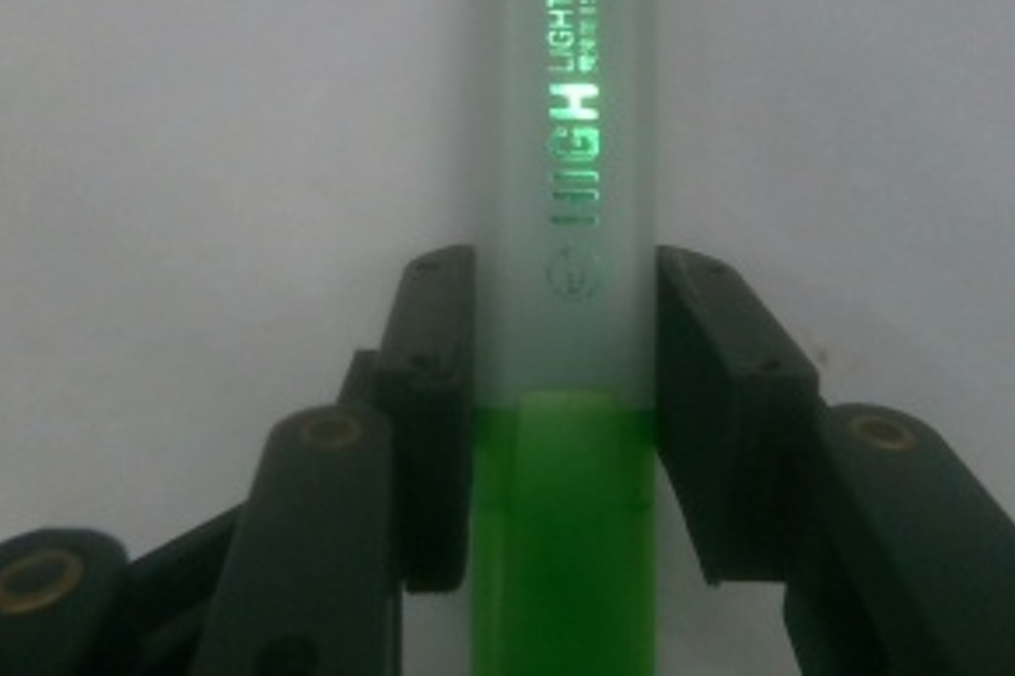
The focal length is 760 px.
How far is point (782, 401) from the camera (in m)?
0.068
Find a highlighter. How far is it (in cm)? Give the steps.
Pixel: (565, 239)
Edge pixels: (481, 255), (652, 255)
Span in the image = 652 − 481 = 171 px
Real span ≈ 1.9 cm
Distance from the camera = focal length × real span ÷ span in the image = 760 × 1.9 ÷ 171 = 8.4 cm
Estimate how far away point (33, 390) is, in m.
0.112
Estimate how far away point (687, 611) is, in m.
0.110
